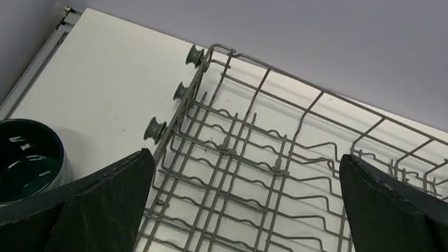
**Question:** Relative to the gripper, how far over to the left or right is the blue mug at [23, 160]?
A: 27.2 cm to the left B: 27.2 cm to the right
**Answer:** A

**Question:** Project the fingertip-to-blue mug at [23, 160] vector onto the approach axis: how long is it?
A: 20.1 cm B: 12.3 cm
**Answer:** B

